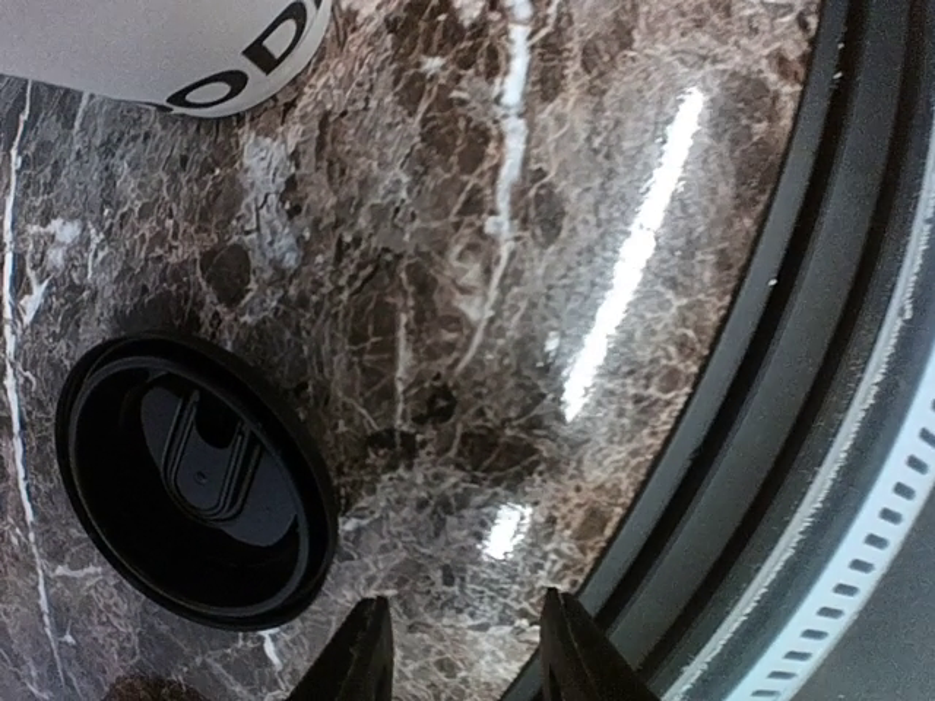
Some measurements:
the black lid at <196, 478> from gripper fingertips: 8.6 centimeters
